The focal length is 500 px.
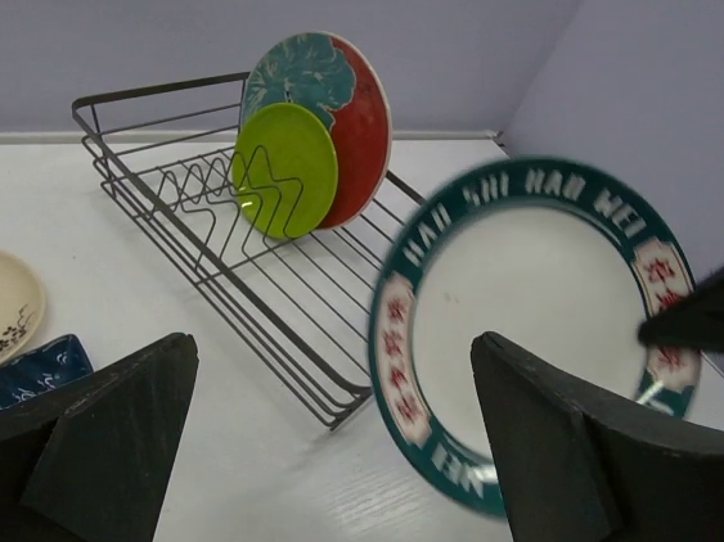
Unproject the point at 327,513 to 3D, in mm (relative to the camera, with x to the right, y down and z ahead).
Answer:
(-28, 198, 404)

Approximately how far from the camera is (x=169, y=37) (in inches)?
23.64

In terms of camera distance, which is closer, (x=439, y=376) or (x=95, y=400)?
(x=95, y=400)

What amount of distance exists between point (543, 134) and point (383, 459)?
2.509 ft

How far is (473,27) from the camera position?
811 millimetres

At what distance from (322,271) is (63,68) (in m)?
0.38

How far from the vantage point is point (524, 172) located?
286 mm

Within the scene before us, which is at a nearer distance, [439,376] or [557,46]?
[439,376]

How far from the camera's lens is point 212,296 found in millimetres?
511

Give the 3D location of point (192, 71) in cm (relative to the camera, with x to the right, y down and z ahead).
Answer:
(-21.8, -25.7, 64.6)

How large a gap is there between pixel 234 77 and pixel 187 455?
0.44 metres

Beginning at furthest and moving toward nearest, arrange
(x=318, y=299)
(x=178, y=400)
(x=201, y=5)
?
1. (x=201, y=5)
2. (x=318, y=299)
3. (x=178, y=400)

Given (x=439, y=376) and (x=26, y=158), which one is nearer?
(x=439, y=376)

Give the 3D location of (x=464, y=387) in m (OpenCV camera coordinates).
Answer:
(0.057, 0.065, 0.278)

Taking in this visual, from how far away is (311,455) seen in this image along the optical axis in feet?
1.42

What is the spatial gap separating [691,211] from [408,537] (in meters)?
0.68

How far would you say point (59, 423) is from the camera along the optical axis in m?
0.08

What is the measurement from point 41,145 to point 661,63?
2.902 ft

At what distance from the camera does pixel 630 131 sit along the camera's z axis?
0.85 metres

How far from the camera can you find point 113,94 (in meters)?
0.50

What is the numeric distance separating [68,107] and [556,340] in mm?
611

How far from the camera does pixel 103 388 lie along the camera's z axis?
9.7cm

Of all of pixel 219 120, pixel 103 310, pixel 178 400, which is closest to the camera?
pixel 178 400
